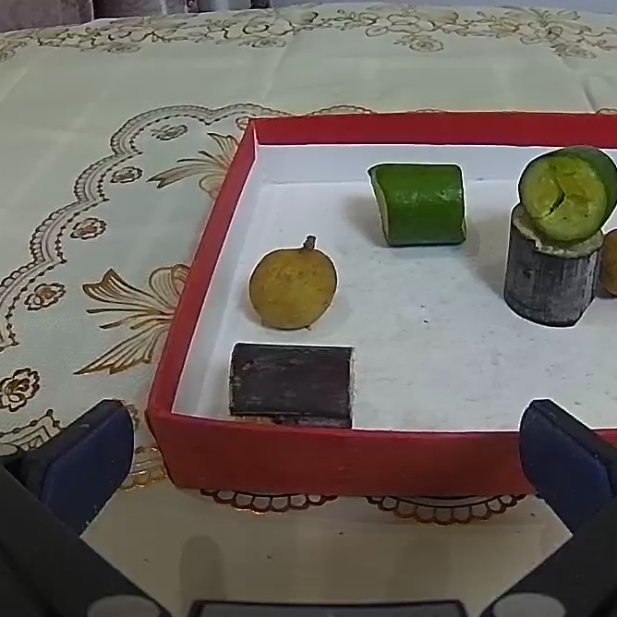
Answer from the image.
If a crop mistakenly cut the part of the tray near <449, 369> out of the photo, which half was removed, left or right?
right
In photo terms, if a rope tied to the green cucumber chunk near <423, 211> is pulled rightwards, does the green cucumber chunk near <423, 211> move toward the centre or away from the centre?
away from the centre
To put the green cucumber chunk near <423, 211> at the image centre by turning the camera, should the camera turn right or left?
right
